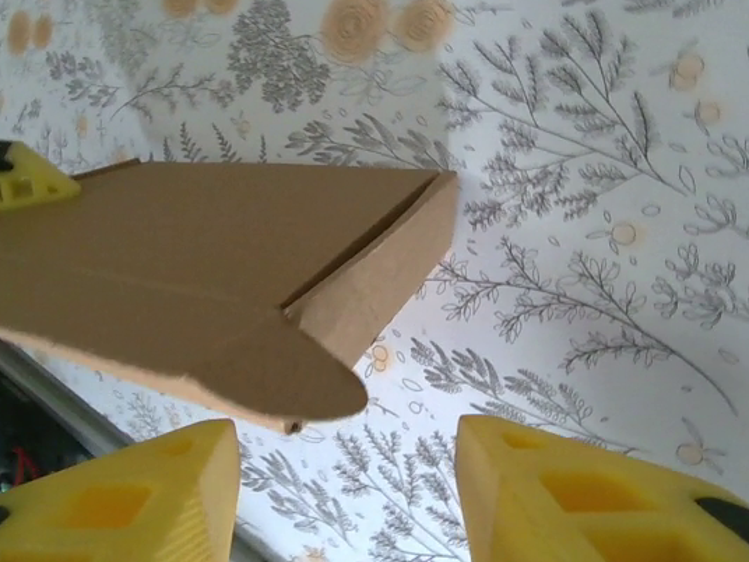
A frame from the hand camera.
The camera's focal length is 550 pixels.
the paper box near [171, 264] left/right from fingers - 2.1 inches left
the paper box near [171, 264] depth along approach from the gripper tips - 3.3 inches
